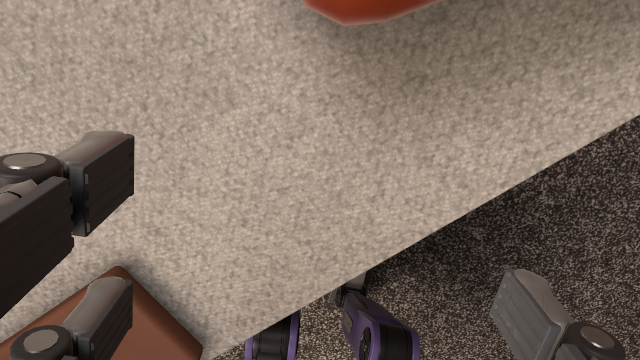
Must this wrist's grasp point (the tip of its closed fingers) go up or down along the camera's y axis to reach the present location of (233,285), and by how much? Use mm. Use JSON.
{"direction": "down", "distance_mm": 60}

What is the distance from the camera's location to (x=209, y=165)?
32.5 cm

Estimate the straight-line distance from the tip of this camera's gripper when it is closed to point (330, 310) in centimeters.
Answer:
120.8

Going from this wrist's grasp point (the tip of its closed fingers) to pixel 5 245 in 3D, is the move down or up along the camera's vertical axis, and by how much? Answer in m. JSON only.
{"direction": "up", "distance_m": 0.017}

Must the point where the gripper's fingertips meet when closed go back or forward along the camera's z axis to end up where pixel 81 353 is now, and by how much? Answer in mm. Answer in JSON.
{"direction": "back", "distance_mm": 24}

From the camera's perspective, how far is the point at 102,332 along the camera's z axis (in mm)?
132

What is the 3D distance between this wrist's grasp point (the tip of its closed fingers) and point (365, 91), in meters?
0.180

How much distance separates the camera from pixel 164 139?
31.8 centimetres

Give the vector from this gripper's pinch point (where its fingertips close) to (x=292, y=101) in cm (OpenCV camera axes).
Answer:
(-2.0, -8.5, 15.5)

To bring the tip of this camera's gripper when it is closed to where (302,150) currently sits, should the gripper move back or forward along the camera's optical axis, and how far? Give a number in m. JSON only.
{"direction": "forward", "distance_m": 0.169}

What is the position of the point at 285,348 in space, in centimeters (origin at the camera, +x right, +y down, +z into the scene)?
(-5.8, 28.5, 72.9)

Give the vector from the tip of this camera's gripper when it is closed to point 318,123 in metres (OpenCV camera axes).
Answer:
(-0.001, -0.071, 0.161)

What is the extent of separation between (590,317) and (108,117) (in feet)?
4.801

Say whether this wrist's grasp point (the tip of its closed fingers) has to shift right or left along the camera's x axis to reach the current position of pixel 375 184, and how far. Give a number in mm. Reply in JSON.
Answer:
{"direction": "right", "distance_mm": 42}

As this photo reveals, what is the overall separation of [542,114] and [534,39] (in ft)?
0.175

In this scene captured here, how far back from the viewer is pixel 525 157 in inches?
12.63

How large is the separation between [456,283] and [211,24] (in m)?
1.157

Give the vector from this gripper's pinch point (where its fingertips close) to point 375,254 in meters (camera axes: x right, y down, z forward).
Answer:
(0.045, 0.031, 0.201)

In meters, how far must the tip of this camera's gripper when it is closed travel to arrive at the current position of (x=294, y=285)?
0.222

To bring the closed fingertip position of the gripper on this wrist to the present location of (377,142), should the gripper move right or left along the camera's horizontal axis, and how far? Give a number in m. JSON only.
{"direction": "right", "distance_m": 0.042}
